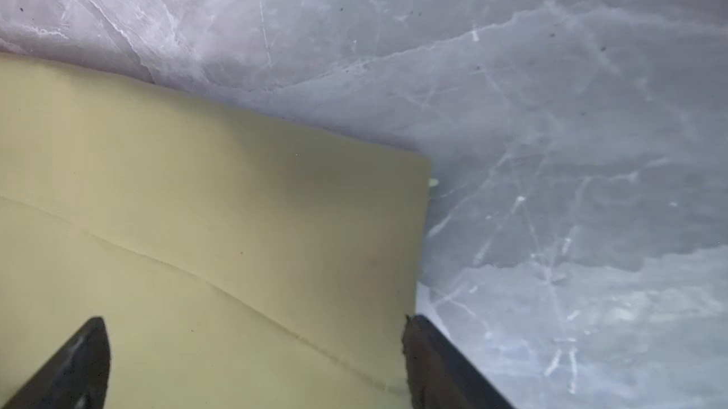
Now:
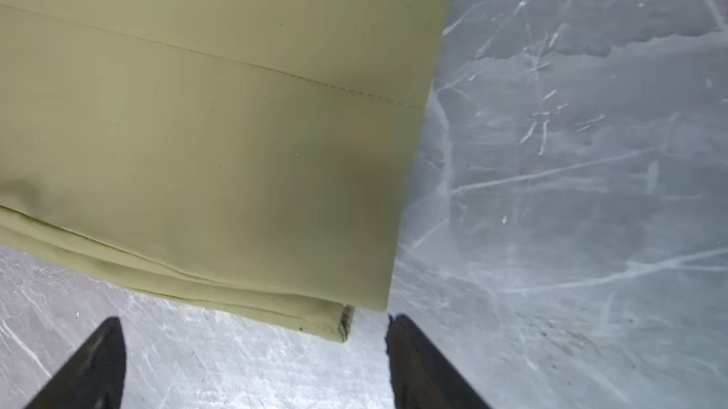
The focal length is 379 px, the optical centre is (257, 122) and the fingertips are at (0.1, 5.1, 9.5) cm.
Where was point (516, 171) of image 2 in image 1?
out of view
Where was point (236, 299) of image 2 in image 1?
out of view
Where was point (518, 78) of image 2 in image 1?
[530, 293]
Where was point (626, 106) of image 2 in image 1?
[675, 337]
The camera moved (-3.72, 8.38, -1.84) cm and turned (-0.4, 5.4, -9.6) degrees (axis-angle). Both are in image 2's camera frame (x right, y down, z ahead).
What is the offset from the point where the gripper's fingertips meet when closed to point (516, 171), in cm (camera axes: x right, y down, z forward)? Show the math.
Same point in image 1: out of view, so can't triangulate
Depth ≈ 15.2 cm
Right of the camera = (x - centre x) · depth / focal length = (516 - 257) · 15.2 / 379 = 10.4 cm
Down from the camera = (y - centre y) · depth / focal length = (171 - 122) · 15.2 / 379 = 2.0 cm
Offset = (right, down, depth) - fingertips = (10.4, 2.0, 15.2) - (0.1, 5.1, 9.5) = (10.3, -3.1, 5.7) cm
If I closed now, would that point be between the fingertips? no
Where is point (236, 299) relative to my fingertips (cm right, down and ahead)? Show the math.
Same point in image 1: out of view, so can't triangulate
Depth ≈ 17.9 cm
Right of the camera ≈ -1.0 cm
Down from the camera ≈ 7.8 cm
Offset = (right, down, depth) - fingertips = (-1.0, 7.8, 17.9) - (0.1, 5.1, 9.5) = (-1.1, 2.7, 8.4) cm
If I closed now, would that point be between the fingertips? no
